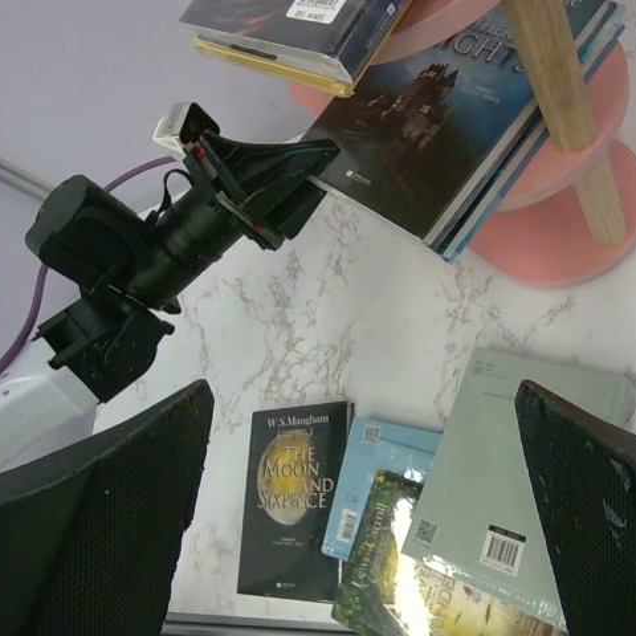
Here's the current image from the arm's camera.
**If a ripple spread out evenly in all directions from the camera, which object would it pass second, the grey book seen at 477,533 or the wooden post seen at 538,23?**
the grey book

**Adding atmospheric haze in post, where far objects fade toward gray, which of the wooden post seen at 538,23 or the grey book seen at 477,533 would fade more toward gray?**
the grey book

